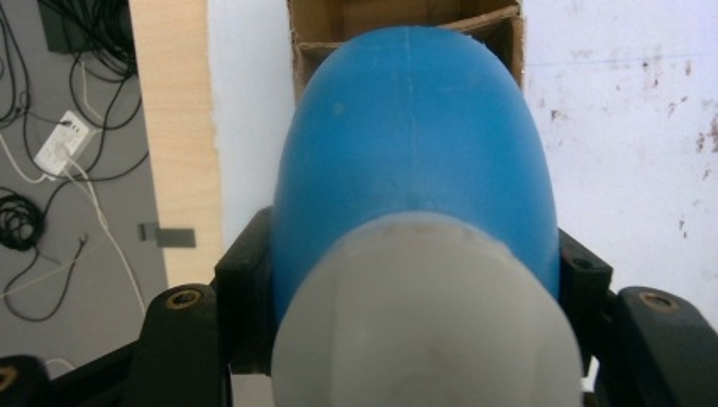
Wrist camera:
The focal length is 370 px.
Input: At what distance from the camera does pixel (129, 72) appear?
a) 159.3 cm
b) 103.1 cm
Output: b
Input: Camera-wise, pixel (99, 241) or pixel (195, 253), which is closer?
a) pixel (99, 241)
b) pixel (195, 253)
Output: b
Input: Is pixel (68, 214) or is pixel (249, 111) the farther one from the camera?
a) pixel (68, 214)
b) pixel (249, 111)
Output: a
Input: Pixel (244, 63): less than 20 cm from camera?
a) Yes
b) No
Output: b
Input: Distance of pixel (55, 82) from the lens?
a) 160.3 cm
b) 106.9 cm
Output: b
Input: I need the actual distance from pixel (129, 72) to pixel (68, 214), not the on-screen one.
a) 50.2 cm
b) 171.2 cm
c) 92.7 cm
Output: a
